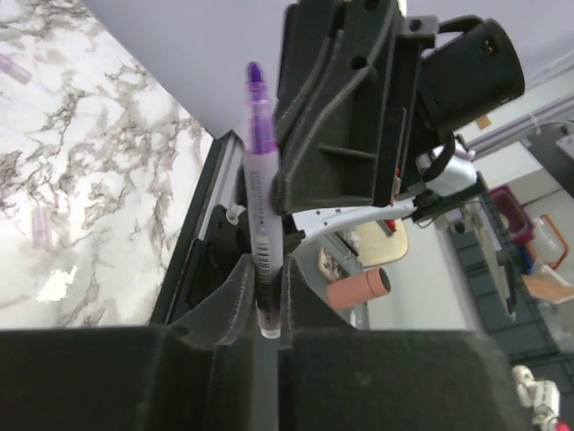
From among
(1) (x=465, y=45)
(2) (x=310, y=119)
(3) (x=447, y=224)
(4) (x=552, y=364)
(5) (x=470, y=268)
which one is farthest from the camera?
(5) (x=470, y=268)

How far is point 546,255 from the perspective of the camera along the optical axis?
2109mm

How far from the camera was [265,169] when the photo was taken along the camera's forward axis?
111mm

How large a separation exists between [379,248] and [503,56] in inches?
65.59

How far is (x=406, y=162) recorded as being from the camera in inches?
11.12

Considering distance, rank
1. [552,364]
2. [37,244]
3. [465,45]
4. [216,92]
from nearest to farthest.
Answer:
[465,45], [37,244], [216,92], [552,364]

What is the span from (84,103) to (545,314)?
2430 mm

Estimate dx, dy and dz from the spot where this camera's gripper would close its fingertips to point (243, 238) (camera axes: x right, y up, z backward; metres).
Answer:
(-0.059, -0.008, -0.350)

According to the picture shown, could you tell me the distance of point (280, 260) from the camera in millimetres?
130

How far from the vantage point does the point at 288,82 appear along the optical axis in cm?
15.6

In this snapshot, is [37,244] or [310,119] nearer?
[310,119]

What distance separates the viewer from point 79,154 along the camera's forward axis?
0.421 m

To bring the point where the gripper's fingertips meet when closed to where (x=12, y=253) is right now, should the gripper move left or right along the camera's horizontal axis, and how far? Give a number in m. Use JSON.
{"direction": "left", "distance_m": 0.250}

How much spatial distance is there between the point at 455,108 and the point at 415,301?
2.538 metres

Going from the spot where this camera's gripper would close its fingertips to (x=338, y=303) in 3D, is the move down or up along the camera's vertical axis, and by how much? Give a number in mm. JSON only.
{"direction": "down", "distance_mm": 175}

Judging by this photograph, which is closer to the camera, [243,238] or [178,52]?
[243,238]

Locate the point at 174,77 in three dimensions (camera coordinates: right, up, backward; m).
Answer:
(-0.216, 0.267, -0.657)

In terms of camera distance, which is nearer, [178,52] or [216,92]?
[178,52]

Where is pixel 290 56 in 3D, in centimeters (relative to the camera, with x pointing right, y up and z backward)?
(0.0, 7.8, -16.6)

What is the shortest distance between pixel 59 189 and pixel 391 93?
368 mm

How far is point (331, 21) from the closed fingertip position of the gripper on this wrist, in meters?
0.116

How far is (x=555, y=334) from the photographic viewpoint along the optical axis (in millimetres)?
1939

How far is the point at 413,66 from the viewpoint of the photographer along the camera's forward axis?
0.581ft

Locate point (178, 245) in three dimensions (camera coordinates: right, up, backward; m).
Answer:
(-0.158, -0.037, -0.498)

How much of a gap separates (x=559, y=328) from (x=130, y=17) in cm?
242.7

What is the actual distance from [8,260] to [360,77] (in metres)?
0.345

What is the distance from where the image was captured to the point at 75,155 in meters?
0.417
